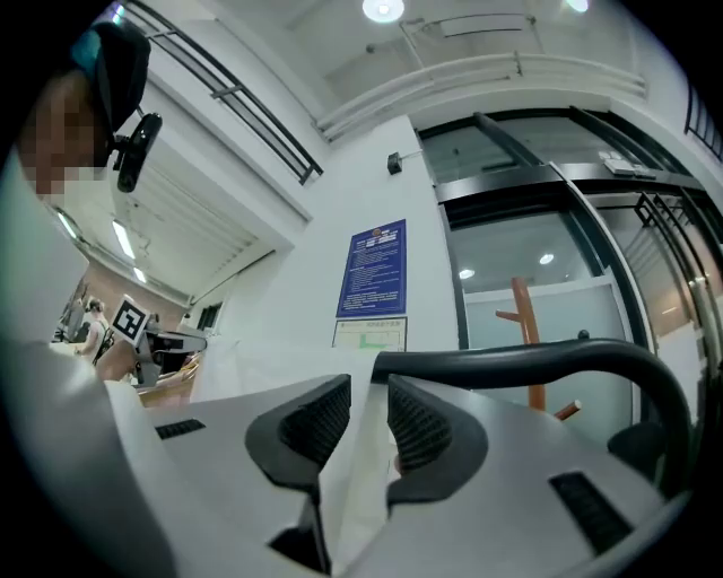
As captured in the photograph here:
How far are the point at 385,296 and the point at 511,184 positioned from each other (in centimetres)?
113.2

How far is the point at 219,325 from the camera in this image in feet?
5.366

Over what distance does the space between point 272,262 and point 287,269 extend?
1.195 ft

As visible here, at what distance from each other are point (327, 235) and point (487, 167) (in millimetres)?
1682

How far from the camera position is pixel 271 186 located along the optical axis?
110.2 cm

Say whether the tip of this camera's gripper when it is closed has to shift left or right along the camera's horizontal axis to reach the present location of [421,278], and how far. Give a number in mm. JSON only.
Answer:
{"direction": "right", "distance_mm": 200}

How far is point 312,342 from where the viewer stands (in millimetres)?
711

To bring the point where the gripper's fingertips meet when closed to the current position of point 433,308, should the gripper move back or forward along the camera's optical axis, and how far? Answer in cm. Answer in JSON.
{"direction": "forward", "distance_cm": 40.5}

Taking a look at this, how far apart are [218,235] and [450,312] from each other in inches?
93.55

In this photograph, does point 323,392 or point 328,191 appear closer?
point 323,392

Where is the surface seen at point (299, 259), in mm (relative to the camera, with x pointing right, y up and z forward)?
(-457, 219, 1122)

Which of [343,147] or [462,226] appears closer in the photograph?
[462,226]

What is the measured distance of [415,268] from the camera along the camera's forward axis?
0.607 meters

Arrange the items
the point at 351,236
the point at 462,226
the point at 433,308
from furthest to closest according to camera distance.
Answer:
the point at 462,226 > the point at 351,236 > the point at 433,308

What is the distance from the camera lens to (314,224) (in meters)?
1.261

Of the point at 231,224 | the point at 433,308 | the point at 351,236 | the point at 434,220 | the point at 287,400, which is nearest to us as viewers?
the point at 287,400

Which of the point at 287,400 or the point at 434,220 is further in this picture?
the point at 434,220

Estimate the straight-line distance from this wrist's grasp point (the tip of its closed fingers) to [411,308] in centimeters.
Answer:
46.6

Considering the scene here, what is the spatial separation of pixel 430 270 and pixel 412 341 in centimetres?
25.2

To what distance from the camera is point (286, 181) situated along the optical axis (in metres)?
1.129

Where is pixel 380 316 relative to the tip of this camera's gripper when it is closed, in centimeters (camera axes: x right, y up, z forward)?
(5.6, -3.8, 48.5)

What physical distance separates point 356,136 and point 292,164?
142.7cm

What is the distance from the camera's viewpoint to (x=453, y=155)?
1549 mm

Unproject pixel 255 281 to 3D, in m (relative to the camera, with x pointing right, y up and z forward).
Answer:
(-1.043, 0.086, 1.448)

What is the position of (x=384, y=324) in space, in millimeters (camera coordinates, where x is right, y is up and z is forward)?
(63, -115, 571)

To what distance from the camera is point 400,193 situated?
86.2 centimetres

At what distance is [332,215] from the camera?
45.51 inches
